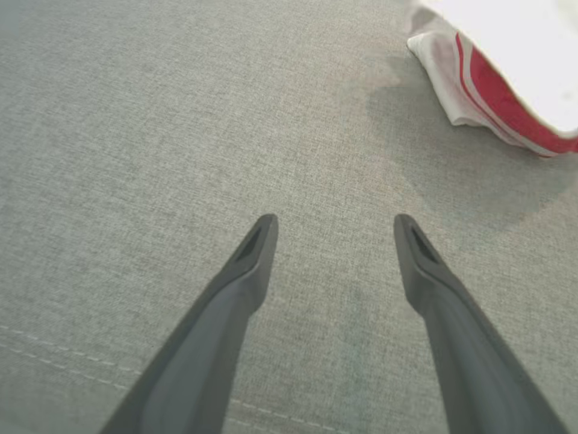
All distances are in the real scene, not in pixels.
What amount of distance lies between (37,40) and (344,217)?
0.23 m

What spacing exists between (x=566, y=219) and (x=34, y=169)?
0.29m

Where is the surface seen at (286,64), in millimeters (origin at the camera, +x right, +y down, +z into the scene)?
(-2, -107, 206)

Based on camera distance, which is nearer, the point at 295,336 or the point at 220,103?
the point at 295,336

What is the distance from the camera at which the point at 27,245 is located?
0.14m

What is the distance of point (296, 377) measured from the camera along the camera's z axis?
119mm

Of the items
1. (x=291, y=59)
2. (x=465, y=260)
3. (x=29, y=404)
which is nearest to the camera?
(x=29, y=404)

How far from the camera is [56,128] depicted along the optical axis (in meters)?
0.16

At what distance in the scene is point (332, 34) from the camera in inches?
9.46

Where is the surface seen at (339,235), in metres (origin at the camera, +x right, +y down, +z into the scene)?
(0.025, 0.009, 0.144)

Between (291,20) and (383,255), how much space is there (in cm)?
21.9

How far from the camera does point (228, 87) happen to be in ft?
0.61

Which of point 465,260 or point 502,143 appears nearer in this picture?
point 465,260

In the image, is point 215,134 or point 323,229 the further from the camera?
point 215,134

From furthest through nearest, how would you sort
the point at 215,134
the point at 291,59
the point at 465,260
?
the point at 291,59 → the point at 215,134 → the point at 465,260

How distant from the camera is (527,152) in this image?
0.18 metres

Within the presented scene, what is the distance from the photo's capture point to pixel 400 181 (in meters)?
0.16

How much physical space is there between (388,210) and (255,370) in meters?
0.10

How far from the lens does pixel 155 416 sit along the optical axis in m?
0.06

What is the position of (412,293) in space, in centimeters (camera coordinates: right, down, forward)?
(3.5, 2.2, 8.2)

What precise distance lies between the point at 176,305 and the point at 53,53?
181 millimetres

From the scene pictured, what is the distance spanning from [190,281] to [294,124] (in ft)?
0.34

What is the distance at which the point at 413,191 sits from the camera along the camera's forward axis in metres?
0.16
